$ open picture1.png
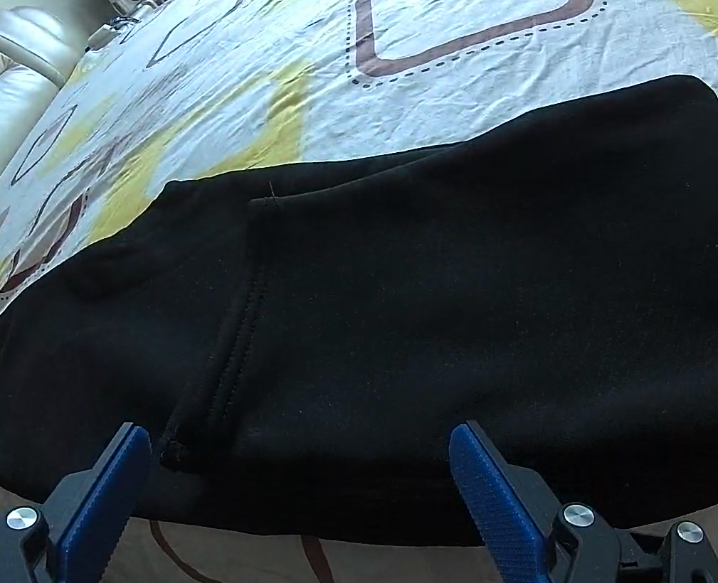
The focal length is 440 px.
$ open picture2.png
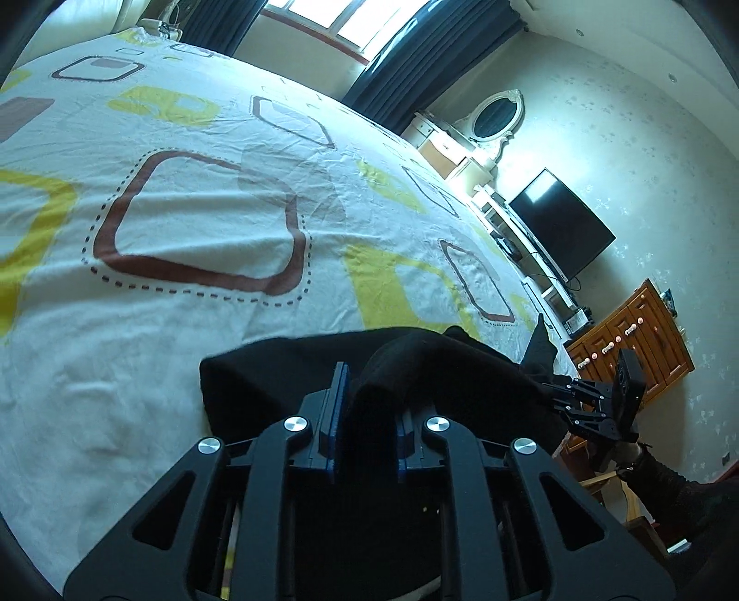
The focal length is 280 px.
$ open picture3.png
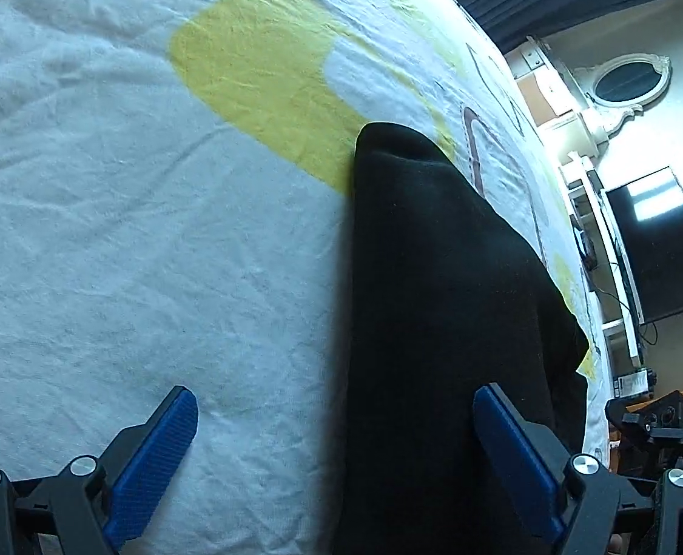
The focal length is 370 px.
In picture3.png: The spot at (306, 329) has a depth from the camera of 147 mm.
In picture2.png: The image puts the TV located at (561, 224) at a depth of 1715 mm.
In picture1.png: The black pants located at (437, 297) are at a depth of 154 mm.
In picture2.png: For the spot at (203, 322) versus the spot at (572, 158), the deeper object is the spot at (572, 158).
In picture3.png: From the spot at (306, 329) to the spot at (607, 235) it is 2026 mm.
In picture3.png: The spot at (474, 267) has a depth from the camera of 172 mm.
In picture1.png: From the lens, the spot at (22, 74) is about 1120 mm away.
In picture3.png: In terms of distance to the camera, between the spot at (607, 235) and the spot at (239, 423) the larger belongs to the spot at (607, 235).
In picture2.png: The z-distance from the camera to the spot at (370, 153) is 809 mm.
